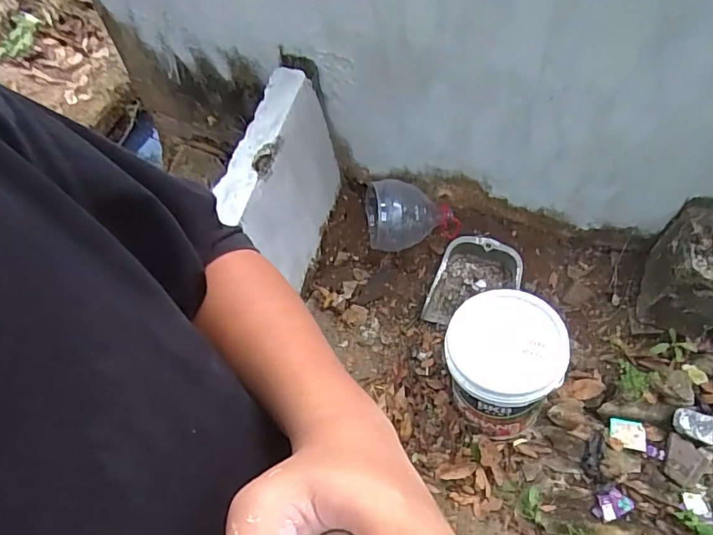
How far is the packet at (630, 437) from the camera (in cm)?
154.0
